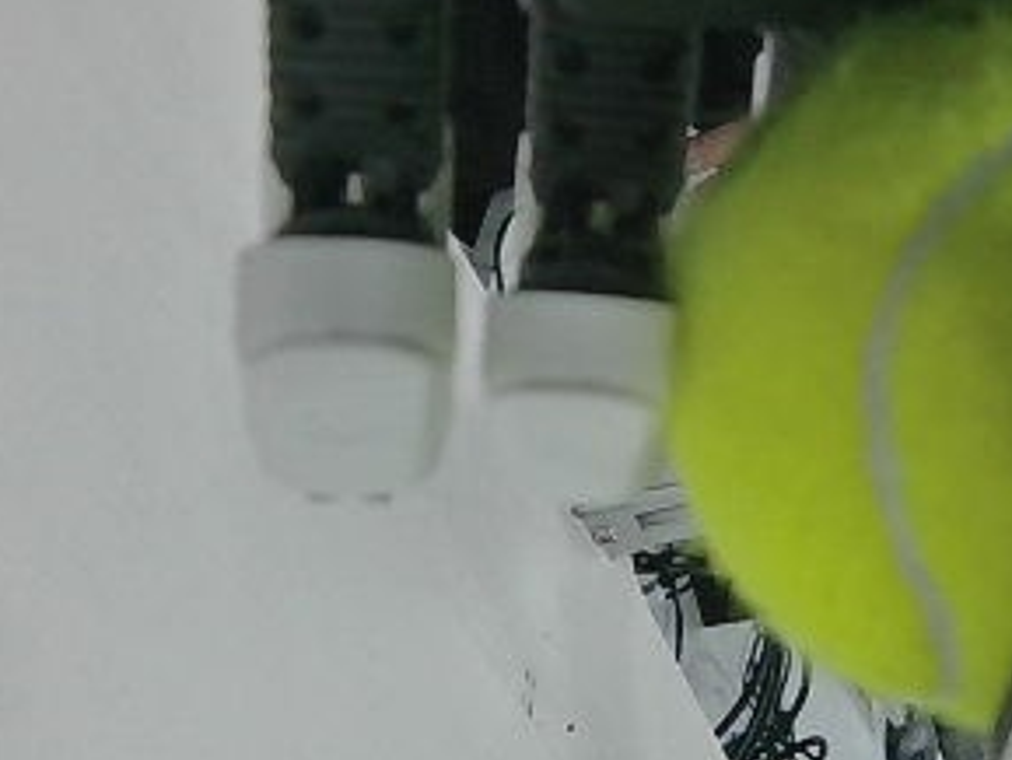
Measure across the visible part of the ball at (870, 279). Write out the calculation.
Actual span ~ 5.1 cm
Edges: (840, 677), (891, 17)
Span in pixels = sqrt((891 - 840)**2 + (677 - 17)**2) = 662 px
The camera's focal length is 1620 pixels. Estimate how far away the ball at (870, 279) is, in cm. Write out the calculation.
Distance = focal length * actual span / span in pixels = 1620 * 5.1 / 662 = 12.5 cm
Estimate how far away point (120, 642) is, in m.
0.391
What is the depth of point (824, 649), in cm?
13.0
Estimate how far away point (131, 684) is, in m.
0.392
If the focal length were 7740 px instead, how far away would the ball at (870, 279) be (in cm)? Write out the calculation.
Distance = focal length * actual span / span in pixels = 7740 * 5.1 / 662 = 59.6 cm
